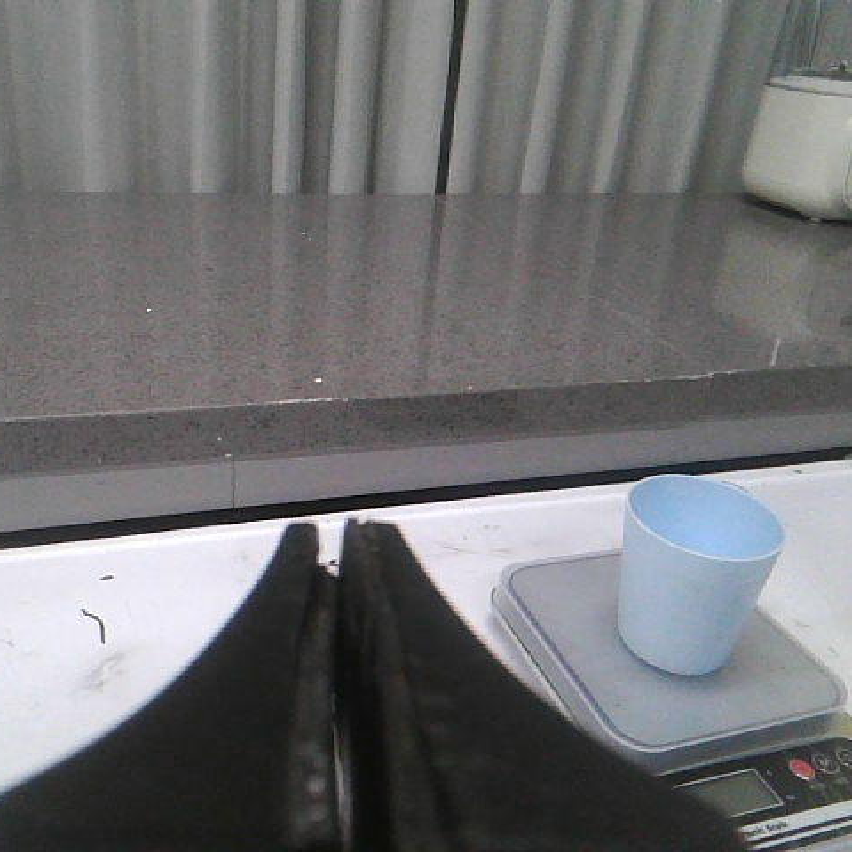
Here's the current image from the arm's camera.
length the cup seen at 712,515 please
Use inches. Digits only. 4.0
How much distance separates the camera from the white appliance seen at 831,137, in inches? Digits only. 45.3
